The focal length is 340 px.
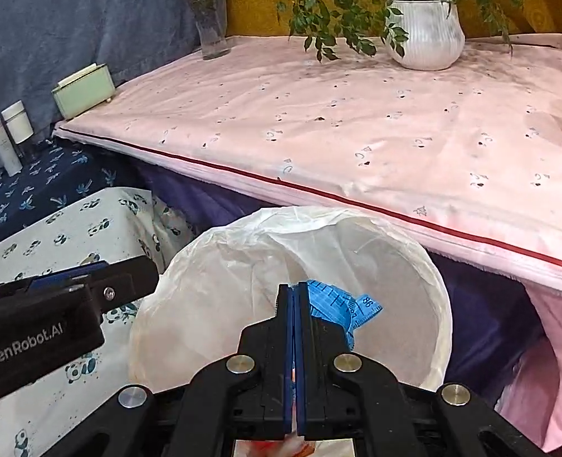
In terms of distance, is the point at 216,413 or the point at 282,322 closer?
the point at 216,413

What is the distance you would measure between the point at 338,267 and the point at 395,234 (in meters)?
0.083

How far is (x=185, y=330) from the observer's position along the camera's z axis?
1.016 feet

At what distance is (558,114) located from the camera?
35.6cm

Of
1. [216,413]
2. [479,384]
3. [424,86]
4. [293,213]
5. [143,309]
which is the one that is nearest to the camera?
[216,413]

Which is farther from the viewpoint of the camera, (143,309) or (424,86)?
(424,86)

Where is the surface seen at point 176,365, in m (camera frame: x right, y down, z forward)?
(-0.093, 0.122, 0.280)

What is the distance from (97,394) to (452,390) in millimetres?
268

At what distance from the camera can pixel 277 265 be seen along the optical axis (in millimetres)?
348

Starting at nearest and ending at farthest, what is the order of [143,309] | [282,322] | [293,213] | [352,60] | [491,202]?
[282,322], [491,202], [143,309], [293,213], [352,60]

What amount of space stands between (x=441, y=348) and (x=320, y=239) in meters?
0.161

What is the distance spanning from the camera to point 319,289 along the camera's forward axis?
13.7 centimetres

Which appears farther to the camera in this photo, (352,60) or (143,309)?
(352,60)

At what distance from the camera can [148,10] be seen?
980 mm

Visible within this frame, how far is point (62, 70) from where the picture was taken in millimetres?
882

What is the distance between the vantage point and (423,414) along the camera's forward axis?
0.067 metres

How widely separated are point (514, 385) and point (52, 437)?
1.783 ft

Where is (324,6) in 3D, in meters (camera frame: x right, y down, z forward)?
(0.075, -0.395, 0.522)

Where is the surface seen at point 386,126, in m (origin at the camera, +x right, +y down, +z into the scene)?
(0.129, -0.125, 0.399)

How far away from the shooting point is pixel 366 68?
2.003 ft

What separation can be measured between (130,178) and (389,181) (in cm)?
78.1

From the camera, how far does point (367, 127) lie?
1.330 ft

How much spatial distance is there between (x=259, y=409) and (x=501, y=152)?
0.366 m
